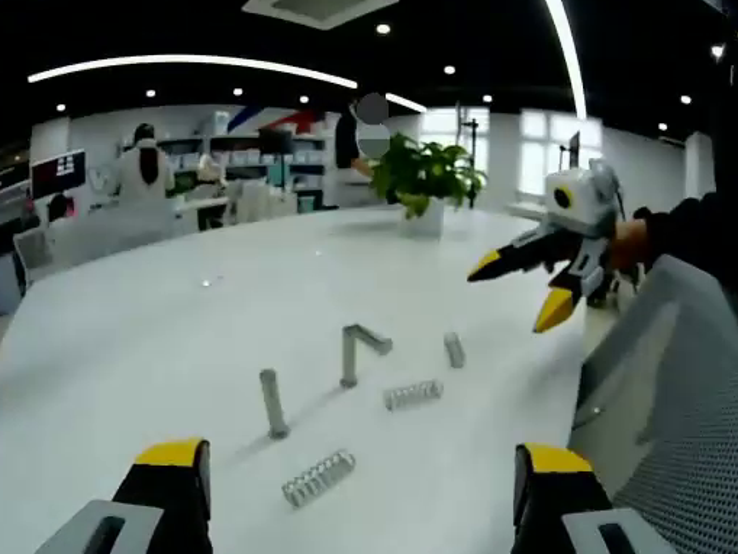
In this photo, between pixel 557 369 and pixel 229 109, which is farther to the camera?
pixel 229 109

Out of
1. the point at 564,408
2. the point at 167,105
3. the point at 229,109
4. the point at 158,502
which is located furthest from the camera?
the point at 229,109

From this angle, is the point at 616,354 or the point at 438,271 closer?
the point at 616,354

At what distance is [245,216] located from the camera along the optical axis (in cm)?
282.2

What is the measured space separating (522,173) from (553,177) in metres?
4.65

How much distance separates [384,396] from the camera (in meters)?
0.25

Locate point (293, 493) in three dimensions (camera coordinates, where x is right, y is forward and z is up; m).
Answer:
(-0.048, 0.153, -0.135)

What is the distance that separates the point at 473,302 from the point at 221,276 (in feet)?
1.57

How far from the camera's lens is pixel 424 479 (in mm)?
171

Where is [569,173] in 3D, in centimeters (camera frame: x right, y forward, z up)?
(21.0, 26.1, 11.4)

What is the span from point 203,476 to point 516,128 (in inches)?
202.22

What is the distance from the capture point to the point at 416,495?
158mm

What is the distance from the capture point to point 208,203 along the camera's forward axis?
2.71 metres

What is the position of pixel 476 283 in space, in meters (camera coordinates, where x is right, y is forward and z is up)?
(0.201, 0.550, -0.010)

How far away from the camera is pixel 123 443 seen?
0.16 m

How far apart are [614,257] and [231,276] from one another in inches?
24.92

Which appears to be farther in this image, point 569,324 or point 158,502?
point 569,324

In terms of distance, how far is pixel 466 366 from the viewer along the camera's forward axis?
0.30m

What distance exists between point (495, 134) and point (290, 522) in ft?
16.98

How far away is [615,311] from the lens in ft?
7.23

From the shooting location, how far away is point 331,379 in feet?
0.92

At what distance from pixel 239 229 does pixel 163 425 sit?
1011 millimetres

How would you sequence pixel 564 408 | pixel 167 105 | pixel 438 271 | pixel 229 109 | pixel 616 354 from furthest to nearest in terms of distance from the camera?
pixel 229 109
pixel 167 105
pixel 438 271
pixel 616 354
pixel 564 408
